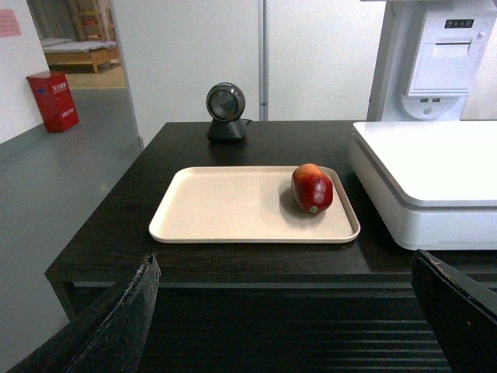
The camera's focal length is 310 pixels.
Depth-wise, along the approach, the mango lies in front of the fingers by 328 millimeters.
